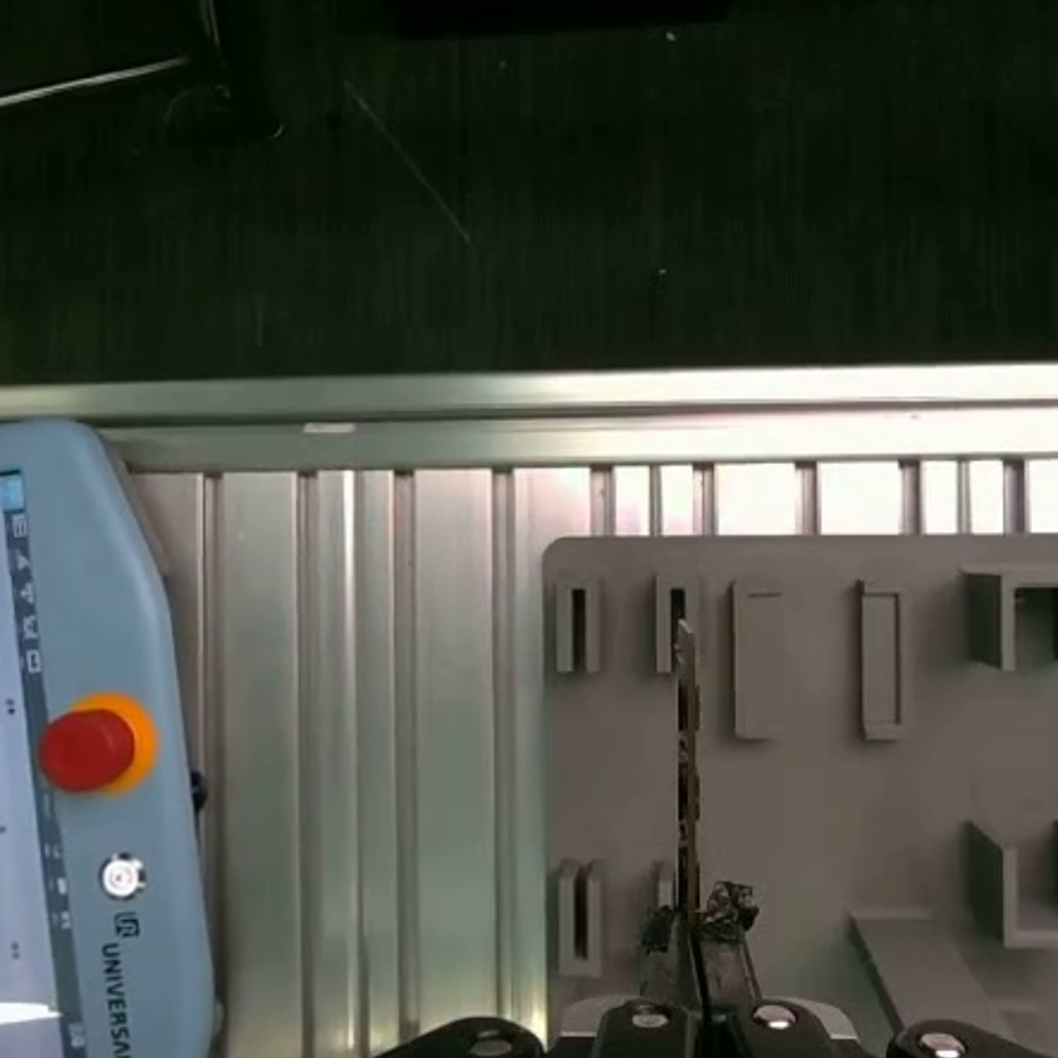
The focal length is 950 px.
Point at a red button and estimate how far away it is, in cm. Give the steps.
Location: (87, 753)
Opposite edges: (87, 710), (87, 791)
Span in the image = 791 − 710 = 81 px
Actual span ≈ 2.8 cm
Distance = focal length × actual span / span in the image = 950 × 2.8 / 81 = 32.8 cm
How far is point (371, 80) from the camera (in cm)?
119.2
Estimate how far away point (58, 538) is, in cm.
34.8
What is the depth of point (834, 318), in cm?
115.2
